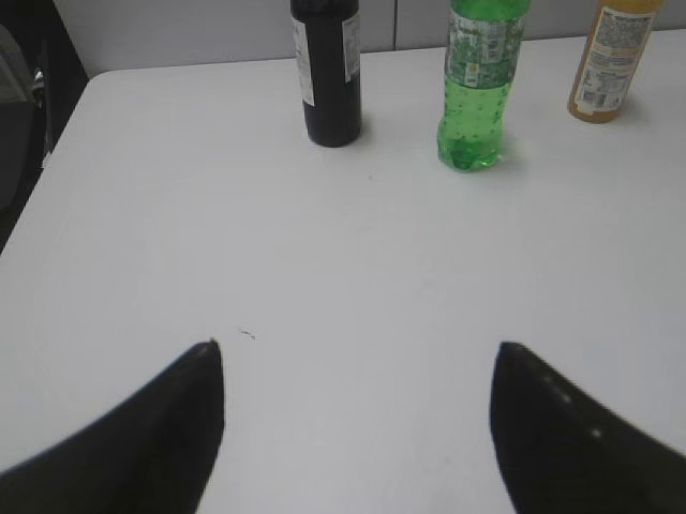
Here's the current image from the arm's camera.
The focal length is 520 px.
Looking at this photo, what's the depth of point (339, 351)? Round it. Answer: 0.36 m
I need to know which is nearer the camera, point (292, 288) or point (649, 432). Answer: Point (649, 432)
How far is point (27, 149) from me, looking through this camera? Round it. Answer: 0.61 m
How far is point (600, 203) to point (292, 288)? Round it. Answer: 0.27 m
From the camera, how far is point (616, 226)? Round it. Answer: 0.44 m
